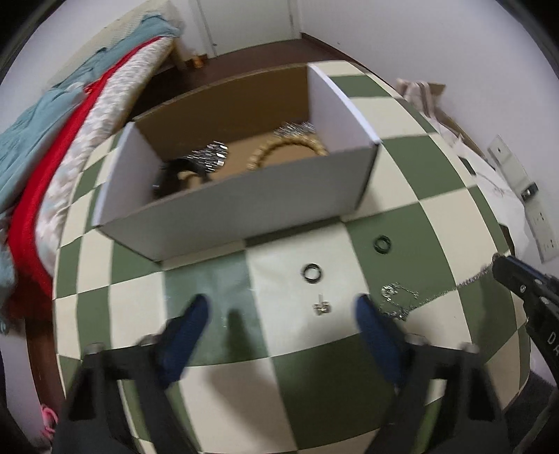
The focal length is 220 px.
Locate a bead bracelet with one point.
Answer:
(287, 148)

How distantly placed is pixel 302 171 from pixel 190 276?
0.114 meters

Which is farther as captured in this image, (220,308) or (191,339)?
(220,308)

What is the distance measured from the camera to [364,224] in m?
0.153

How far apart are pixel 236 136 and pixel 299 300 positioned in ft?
0.549

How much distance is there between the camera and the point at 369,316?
0.089 m

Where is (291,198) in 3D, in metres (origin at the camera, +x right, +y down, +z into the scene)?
(0.006, -0.022, 0.123)

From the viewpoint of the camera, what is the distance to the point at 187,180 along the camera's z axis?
7.43 inches

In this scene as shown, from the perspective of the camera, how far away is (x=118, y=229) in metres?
0.106

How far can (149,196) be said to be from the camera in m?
0.166

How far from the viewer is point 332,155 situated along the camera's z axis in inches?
3.81

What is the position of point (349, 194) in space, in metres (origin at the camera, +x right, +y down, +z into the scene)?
(0.044, -0.028, 0.132)

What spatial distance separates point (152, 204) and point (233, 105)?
0.127 meters

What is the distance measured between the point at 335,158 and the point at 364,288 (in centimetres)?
8.7

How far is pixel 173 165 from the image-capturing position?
0.167 m

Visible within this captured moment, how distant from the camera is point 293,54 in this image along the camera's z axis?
4.018 ft

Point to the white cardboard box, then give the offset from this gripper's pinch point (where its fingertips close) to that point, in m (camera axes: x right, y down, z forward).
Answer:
(245, 206), offset (-0.020, -0.052, -0.010)

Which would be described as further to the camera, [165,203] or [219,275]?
[219,275]

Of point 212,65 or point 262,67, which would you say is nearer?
point 262,67
